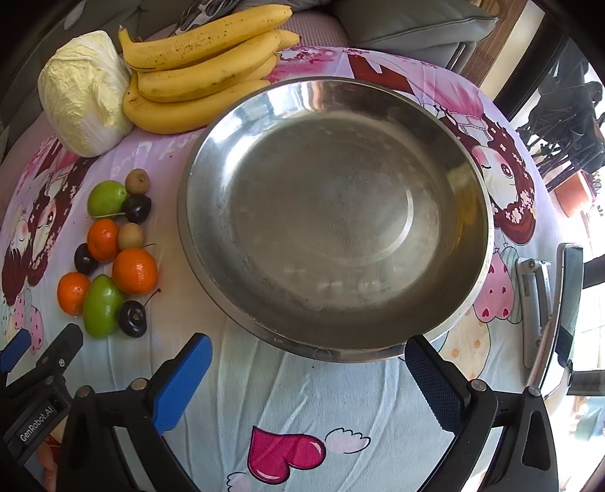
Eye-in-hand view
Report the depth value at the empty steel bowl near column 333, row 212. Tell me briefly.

Approximately 17.0 centimeters.

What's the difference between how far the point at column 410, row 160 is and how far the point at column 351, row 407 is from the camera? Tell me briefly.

Roughly 5.2 centimeters farther from the camera.

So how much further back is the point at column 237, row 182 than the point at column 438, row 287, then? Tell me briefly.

Close to 2.3 centimeters.

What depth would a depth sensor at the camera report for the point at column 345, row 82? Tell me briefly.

16.8 centimeters, roughly.

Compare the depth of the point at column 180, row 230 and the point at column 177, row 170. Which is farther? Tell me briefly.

It's the point at column 177, row 170.

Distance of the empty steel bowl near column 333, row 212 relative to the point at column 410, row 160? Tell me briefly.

It comes to 9.6 centimeters.

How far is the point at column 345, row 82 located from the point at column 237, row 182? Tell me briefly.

Just about 14.3 centimeters.

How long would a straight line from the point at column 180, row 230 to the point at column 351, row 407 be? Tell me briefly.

Estimated: 16.0 centimeters.

